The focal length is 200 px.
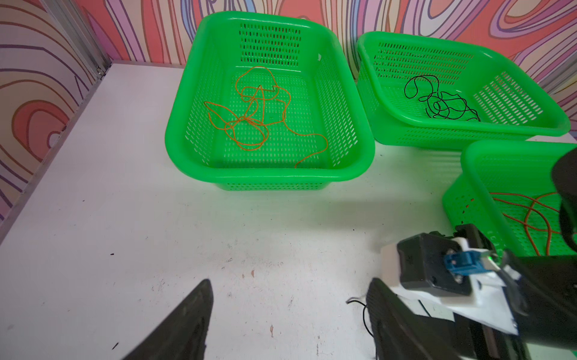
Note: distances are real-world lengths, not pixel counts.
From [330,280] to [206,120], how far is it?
0.957ft

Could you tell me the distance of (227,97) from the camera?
410 millimetres

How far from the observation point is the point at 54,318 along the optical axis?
21.8 cm

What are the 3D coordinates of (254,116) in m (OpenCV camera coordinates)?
(-0.071, -0.111, 0.396)

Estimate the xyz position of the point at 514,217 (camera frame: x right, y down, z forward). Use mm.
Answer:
(382, 66, 344)

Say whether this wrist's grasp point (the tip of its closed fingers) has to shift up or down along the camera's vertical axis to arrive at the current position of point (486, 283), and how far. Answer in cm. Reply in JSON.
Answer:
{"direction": "down", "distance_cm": 1.9}

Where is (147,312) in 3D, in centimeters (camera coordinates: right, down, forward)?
(-16.4, 14.6, 23.1)

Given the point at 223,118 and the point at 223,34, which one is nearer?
the point at 223,118

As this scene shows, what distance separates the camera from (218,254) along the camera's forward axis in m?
0.270

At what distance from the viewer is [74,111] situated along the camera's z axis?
0.410 meters

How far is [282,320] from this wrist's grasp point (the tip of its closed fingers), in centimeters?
18.7

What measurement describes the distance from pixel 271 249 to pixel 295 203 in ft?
0.250

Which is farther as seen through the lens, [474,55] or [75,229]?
[474,55]

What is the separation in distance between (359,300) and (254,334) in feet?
0.454

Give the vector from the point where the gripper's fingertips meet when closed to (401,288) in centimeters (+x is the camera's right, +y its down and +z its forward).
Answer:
(7.6, 2.0, 4.2)

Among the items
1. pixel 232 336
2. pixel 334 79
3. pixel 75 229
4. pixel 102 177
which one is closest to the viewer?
pixel 232 336

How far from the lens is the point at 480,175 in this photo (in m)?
0.347

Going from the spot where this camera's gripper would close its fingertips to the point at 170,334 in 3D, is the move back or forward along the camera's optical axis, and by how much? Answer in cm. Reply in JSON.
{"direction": "back", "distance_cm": 2.8}

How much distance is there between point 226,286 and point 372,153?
24.6 cm

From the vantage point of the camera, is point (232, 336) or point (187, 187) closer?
point (232, 336)

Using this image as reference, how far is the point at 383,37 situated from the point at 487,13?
0.244 meters

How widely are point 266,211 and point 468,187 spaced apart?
0.292 meters

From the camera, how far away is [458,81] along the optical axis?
1.720ft

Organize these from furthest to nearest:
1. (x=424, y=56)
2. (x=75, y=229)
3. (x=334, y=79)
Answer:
(x=424, y=56) → (x=334, y=79) → (x=75, y=229)

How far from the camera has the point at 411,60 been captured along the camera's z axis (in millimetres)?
484

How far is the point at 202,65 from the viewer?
0.330 m

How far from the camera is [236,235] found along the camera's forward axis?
0.286 metres
